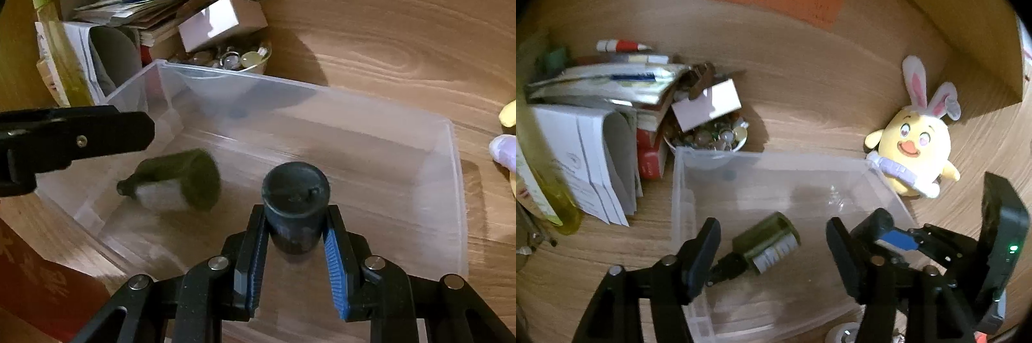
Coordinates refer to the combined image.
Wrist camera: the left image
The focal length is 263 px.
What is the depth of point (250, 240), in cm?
9.2
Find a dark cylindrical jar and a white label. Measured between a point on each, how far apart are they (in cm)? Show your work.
Dark cylindrical jar: at (296, 207), depth: about 9.5 cm
White label: at (161, 195), depth: about 15.4 cm
Offset in the image plane: about 8.7 cm
Depth offset = 15.4 - 9.5 = 5.9 cm
Distance = sqrt(offset in the image plane^2 + depth offset^2) = sqrt(8.7^2 + 5.9^2) = 10.5 cm
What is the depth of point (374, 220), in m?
0.19
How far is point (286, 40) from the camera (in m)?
0.29
